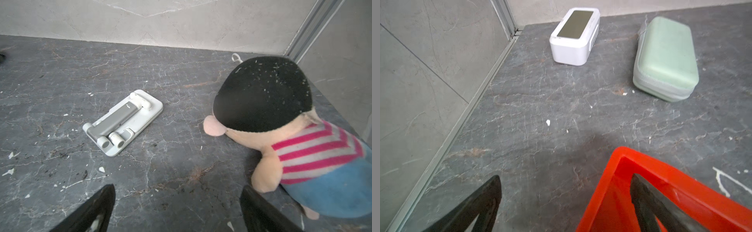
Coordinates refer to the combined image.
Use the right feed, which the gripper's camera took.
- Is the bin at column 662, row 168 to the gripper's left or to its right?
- The bin at column 662, row 168? right.
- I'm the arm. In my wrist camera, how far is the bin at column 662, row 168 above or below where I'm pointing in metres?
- 0.010 metres up relative to the gripper axis.
